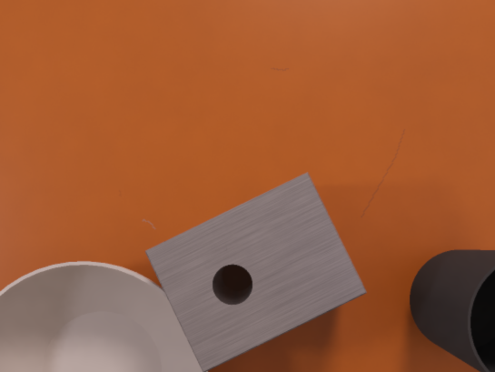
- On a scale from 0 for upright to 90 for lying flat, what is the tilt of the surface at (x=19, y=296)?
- 24°.
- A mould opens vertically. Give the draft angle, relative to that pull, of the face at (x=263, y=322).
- 90°.
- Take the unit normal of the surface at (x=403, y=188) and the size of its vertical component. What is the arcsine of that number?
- 90°.
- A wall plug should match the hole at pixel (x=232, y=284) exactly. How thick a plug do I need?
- 15 millimeters.
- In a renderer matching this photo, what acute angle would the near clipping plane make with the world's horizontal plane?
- 5°.
